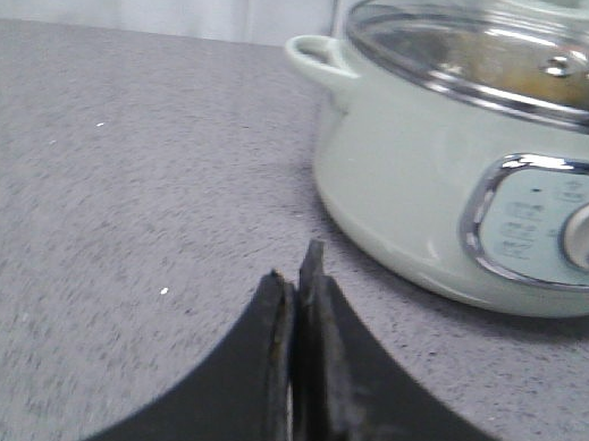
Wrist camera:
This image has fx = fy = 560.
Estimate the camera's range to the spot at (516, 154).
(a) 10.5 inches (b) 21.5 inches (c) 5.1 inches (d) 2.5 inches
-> (a)
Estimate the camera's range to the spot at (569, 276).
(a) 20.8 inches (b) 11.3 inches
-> (b)
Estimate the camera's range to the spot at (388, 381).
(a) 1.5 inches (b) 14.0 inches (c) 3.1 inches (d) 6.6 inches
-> (c)
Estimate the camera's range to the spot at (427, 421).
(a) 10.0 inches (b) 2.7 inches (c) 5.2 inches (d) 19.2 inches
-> (b)
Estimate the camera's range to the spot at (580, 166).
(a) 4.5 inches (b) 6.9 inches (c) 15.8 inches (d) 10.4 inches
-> (d)
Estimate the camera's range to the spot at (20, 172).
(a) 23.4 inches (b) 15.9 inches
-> (b)
